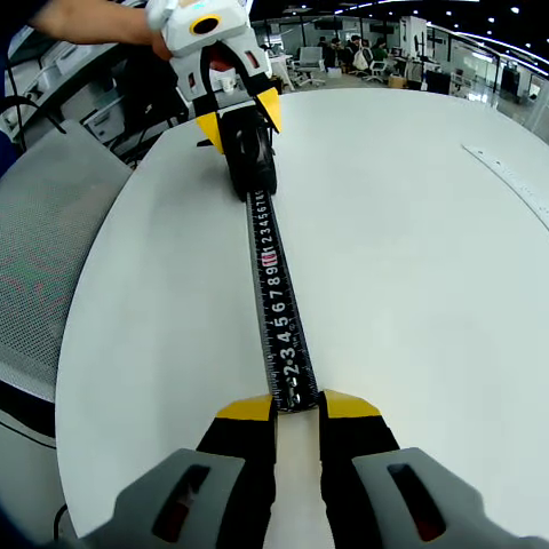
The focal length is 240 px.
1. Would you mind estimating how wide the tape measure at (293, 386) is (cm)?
2.3 cm
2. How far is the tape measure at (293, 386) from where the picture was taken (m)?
0.112 m
